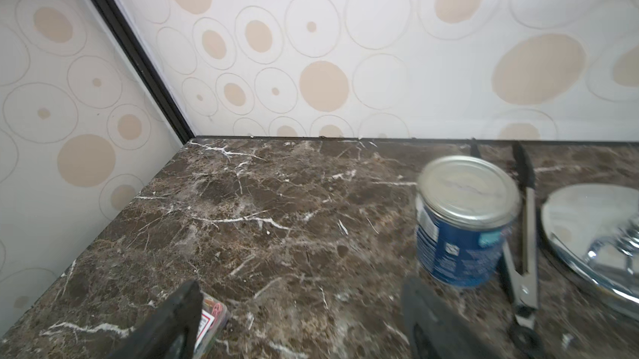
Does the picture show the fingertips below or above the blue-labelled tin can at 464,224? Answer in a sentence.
The fingertips appear below the blue-labelled tin can at 464,224 in the picture.
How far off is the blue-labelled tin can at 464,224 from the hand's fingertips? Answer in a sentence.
The blue-labelled tin can at 464,224 is located 7.5 in from the end effector's fingertips.
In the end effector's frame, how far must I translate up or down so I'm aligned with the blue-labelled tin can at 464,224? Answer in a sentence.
In the end effector's frame, the vertical correction needed to align with the blue-labelled tin can at 464,224 is 2.6 in down.
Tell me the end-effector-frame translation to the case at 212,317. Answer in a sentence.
Measured from the fingertips in the tool frame, the case at 212,317 lies 4.2 in left, 8.4 in down and 4.7 in forward.
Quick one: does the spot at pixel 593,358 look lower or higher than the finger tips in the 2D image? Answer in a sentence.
The spot at pixel 593,358 is lower in the 2D image.
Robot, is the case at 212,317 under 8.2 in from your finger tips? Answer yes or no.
No.
